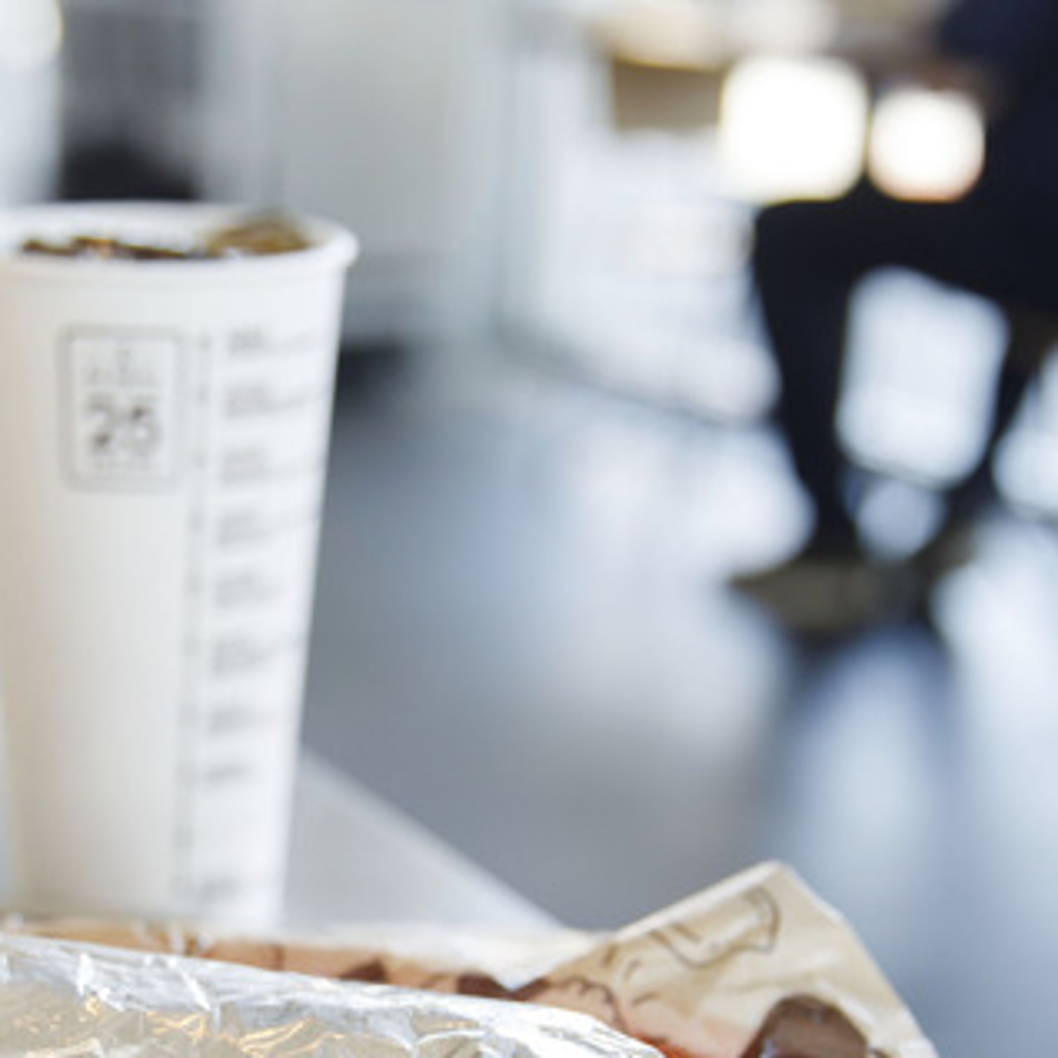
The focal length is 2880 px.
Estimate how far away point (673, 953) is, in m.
0.53
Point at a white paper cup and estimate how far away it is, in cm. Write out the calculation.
Position in the image: (154, 550)
Edges: (148, 204), (154, 909)
Span in pixels = √((154 - 148)² + (909 - 204)²) = 705 px
Physical span ≈ 14.7 cm
Distance = focal length · physical span / span in pixels = 2880 · 14.7 / 705 = 60.1 cm
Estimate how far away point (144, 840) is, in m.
0.62
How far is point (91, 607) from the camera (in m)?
0.60
